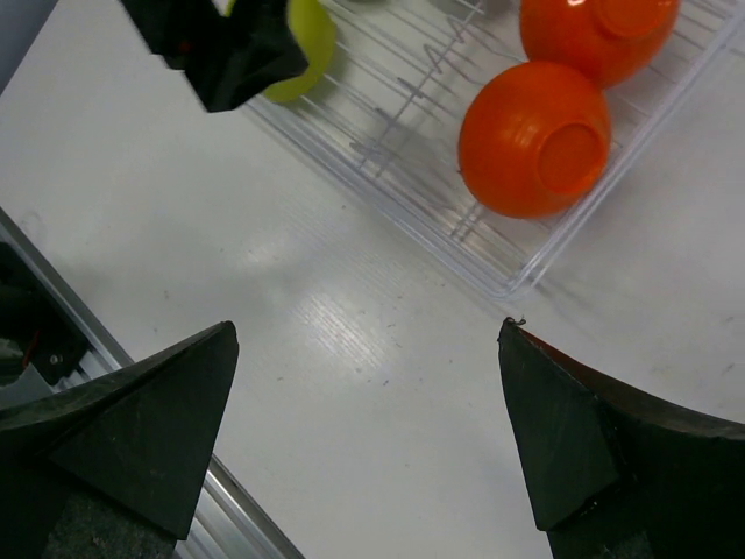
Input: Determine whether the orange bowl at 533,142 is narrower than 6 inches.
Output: Yes.
